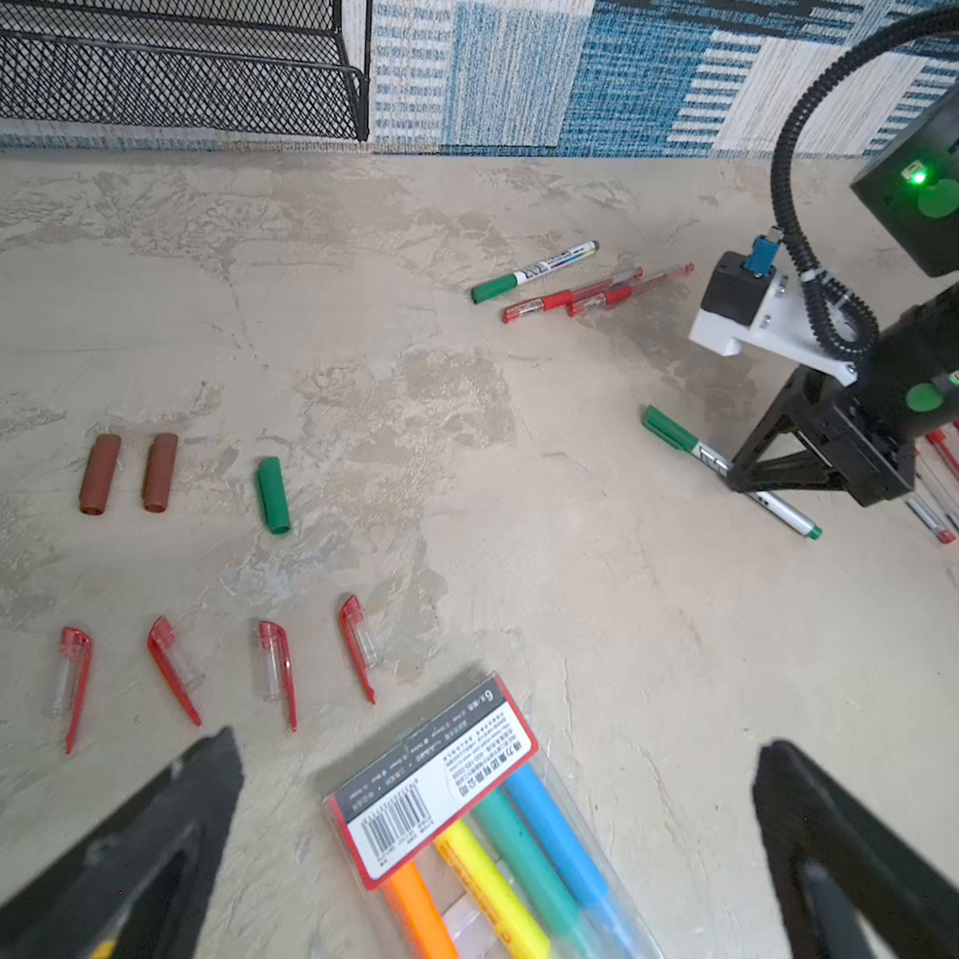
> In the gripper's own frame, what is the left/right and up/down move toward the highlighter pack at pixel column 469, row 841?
left by 9 mm, down by 158 mm
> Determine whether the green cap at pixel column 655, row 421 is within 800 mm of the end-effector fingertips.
yes
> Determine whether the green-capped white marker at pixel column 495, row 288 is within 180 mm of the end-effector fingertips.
no
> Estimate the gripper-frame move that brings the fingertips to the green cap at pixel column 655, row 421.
right by 122 mm, down by 64 mm, forward by 303 mm
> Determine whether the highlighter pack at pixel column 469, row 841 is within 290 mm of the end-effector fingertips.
yes
